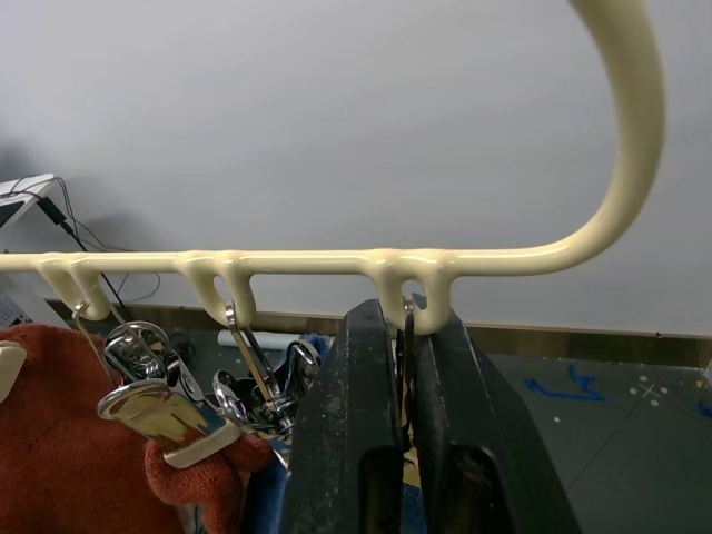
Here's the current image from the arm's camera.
> Distance of the spot at column 513, row 393 from camera < 10 cm?
A: Yes
B: No
A
> is the spot at column 87, row 481 closer than 10 cm to the camera
A: Yes
B: No
B
> Where along the depth axis is the spot at column 320, row 416, counting from the camera?
A: 6 cm
B: 12 cm
A
